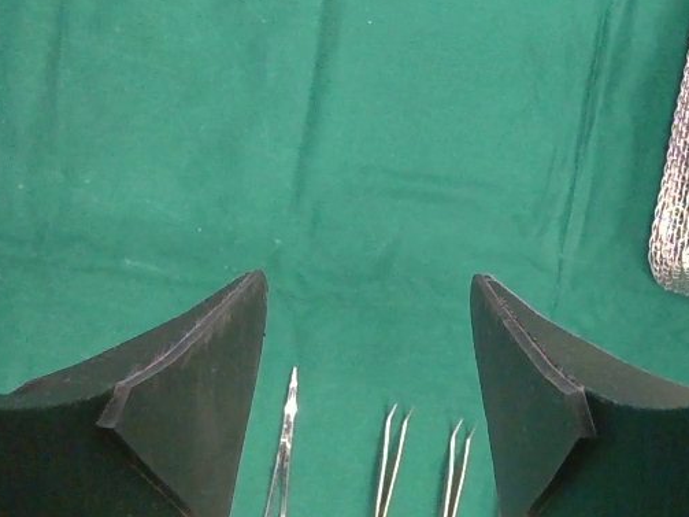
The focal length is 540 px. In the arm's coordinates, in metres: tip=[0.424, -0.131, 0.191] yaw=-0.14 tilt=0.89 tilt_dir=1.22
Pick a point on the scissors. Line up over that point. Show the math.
Scissors: at (280, 488)
Going straight down, the gripper lands at: (306, 248)
Offset right in the picture ≈ -0.016 m
Offset up in the picture ≈ -0.143 m
Picture right, in the arm's axes = (cos(yaw), sin(yaw)) = (cos(-0.14), sin(-0.14)) = (0.990, -0.140)
Picture up, in the arm's axes = (-sin(yaw), cos(yaw)) = (0.140, 0.990)
Move = offset right · picture right + offset up · picture up = -0.016 · (0.990, -0.140) + (-0.143) · (0.140, 0.990) = (-0.036, -0.139) m
Target = tip + move = (0.424, -0.131) + (-0.036, -0.139) = (0.388, -0.270) m
Distance to move = √((-0.036)² + (-0.139)²) = 0.144 m
Already lined up (within 0.02 m)? 0.144 ≥ 0.02, so no
